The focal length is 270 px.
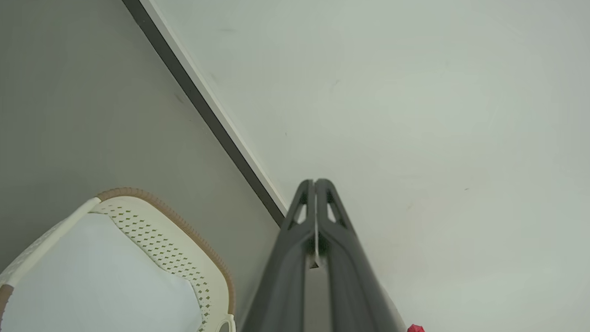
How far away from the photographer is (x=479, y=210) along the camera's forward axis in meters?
0.744

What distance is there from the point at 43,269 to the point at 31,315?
5.3 cm

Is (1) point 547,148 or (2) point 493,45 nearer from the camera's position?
(2) point 493,45

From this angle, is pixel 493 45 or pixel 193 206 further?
pixel 193 206

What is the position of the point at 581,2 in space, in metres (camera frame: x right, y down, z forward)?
(0.532, -0.305, 0.441)

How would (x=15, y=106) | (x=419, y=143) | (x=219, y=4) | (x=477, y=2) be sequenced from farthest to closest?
(x=419, y=143) > (x=219, y=4) > (x=477, y=2) > (x=15, y=106)

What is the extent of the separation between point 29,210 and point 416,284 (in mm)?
1102

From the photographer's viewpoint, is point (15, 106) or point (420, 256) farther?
point (420, 256)

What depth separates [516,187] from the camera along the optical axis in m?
0.676

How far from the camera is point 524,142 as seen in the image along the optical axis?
609 millimetres

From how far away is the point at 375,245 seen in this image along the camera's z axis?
91.3cm

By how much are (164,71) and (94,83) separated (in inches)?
7.49

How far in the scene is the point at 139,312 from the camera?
0.429m

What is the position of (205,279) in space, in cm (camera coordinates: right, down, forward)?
(-16.3, 20.7, 49.4)

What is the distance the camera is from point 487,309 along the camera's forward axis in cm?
98.5

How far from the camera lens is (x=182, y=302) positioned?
48.6cm

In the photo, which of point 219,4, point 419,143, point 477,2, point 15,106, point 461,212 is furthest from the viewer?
point 461,212

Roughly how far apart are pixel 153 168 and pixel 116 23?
0.332 m

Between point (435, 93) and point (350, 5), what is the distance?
0.267m

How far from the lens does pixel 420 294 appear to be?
3.318 ft

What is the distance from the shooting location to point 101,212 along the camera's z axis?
403mm

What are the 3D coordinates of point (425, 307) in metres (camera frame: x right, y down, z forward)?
(0.534, 0.581, 1.059)

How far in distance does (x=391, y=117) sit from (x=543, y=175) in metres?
0.429
